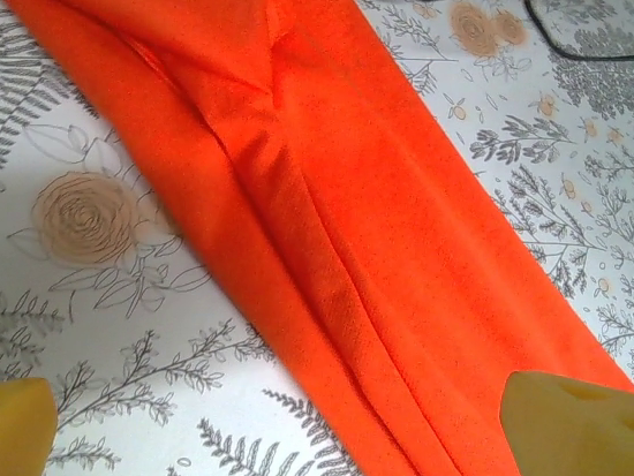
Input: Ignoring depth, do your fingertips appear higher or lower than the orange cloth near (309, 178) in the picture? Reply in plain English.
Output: The fingertips are lower in the picture.
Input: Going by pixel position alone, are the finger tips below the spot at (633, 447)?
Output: No.
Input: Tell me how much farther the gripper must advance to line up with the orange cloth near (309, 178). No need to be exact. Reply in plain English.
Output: Looks like 134 mm.
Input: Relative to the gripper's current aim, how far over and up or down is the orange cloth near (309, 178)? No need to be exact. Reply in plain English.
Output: Shift 17 mm right and 1 mm up.
